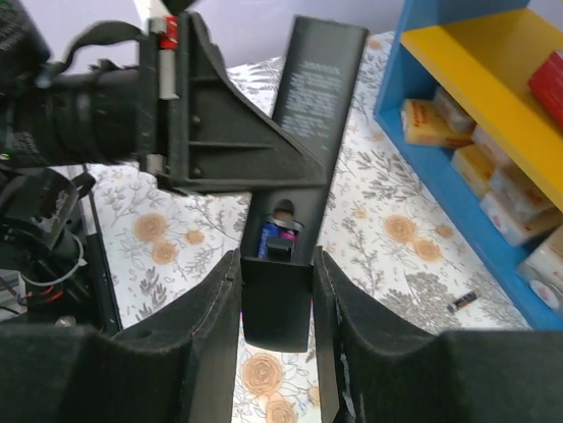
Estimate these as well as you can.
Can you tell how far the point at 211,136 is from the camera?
Maybe 23 centimetres.
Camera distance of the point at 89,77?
About 23 centimetres.
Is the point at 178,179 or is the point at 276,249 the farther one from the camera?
The point at 178,179 is farther.
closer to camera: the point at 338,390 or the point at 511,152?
The closer one is the point at 338,390.
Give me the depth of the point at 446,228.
It's 49 centimetres away.
